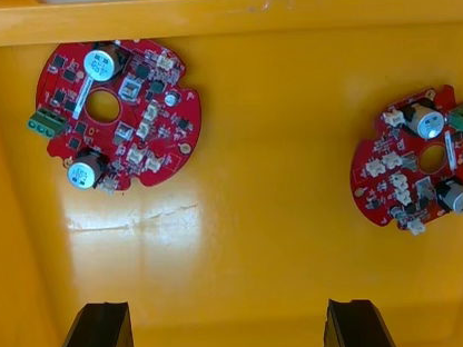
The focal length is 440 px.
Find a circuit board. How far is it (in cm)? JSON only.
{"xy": [376, 176], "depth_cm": 25.6}
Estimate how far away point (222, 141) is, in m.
0.258
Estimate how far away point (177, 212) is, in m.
0.277
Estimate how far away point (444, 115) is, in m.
0.252
